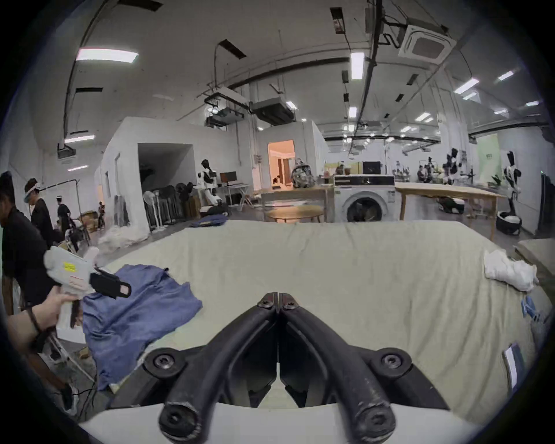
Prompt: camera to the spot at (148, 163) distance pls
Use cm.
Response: About 480.8 centimetres.

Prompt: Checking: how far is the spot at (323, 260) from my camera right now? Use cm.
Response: Around 56.5 centimetres.

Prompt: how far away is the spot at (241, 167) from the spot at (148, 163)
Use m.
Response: approx 3.838 metres

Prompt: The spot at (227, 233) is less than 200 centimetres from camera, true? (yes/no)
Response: Yes.

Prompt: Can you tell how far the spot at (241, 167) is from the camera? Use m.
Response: 6.334 metres, roughly.

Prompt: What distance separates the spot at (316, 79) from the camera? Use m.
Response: Depth: 5.292 metres.

